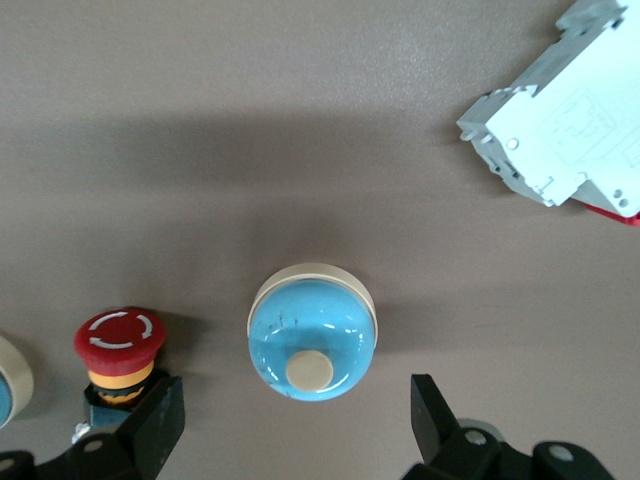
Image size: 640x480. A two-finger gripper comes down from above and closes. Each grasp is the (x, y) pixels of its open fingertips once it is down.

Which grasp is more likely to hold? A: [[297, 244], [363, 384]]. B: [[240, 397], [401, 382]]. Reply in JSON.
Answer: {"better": "A", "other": "slips"}

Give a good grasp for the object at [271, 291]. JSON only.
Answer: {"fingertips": [[224, 316], [394, 331]]}

